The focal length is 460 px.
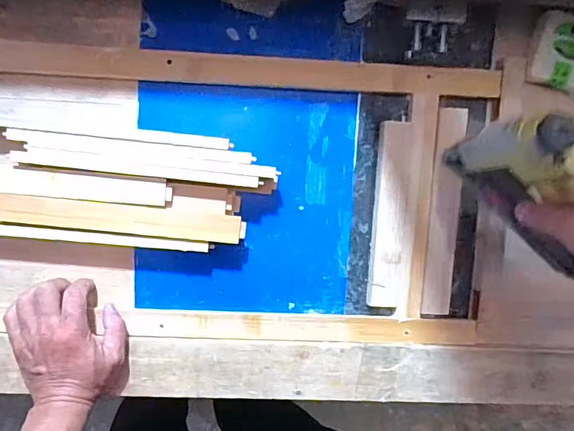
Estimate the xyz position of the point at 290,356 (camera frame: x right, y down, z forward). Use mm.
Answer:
(4, 157, 504)

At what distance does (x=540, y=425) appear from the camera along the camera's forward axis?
1.454 m

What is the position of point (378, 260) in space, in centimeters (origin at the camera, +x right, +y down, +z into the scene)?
(9.9, 5.1, 52.1)

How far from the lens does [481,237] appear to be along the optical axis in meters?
0.549

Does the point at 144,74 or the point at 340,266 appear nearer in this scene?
the point at 144,74

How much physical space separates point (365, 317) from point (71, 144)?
36.7cm

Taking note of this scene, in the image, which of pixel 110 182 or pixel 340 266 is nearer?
pixel 110 182

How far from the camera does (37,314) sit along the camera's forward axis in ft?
1.370

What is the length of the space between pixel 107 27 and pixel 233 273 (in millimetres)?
300

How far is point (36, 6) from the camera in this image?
47.3 centimetres

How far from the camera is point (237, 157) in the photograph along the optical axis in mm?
473

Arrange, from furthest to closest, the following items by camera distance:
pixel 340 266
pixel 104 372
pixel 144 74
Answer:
pixel 340 266 → pixel 144 74 → pixel 104 372

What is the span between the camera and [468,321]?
0.547 meters

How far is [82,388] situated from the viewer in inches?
16.54

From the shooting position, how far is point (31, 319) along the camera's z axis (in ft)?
1.366

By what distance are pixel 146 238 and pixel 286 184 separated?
162mm

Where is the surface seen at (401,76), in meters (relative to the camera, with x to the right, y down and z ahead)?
(0.120, -0.147, 0.530)

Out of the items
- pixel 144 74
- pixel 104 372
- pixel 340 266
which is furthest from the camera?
pixel 340 266

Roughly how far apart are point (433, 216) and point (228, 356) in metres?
0.272

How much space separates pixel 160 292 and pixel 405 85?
0.347 m

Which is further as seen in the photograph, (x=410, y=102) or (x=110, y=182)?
(x=410, y=102)

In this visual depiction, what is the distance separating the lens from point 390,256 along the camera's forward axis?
1.702ft

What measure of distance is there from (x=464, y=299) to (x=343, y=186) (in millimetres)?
192
